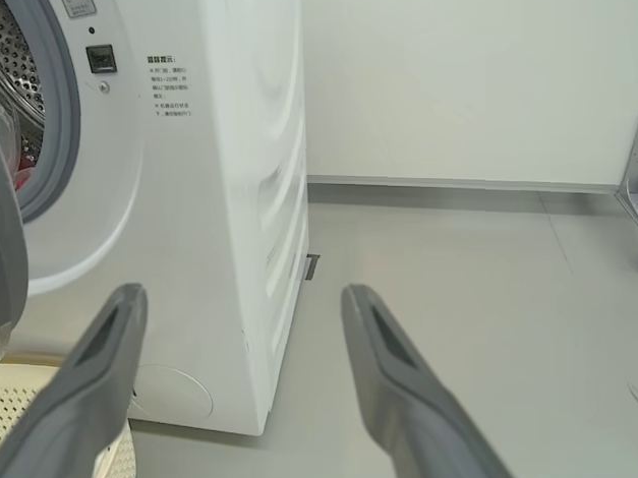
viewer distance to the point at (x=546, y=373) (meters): 0.71
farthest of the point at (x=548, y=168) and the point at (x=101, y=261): point at (x=548, y=168)
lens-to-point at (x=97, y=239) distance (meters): 0.46
